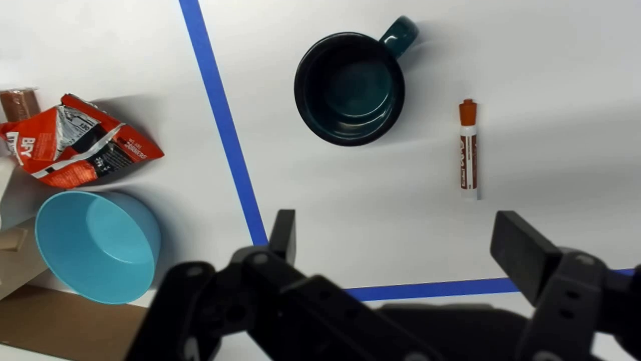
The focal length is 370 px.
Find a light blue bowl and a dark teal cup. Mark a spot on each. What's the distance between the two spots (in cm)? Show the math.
Light blue bowl: at (100, 245), depth ~ 57.7 cm
Dark teal cup: at (349, 90), depth ~ 42.2 cm
Gap in the image plane ~ 43.2 cm
Depth gap = 57.7 - 42.2 = 15.5 cm
Straight-line distance = sqrt(gap in the image plane**2 + depth gap**2) = sqrt(43.2**2 + 15.5**2) = 45.9 cm
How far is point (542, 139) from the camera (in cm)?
41.9
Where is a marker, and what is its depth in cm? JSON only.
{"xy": [468, 156], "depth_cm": 42.3}
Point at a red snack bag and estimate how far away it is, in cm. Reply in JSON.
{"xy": [80, 146], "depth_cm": 44.0}
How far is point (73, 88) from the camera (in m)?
0.497
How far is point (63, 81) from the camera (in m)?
0.495
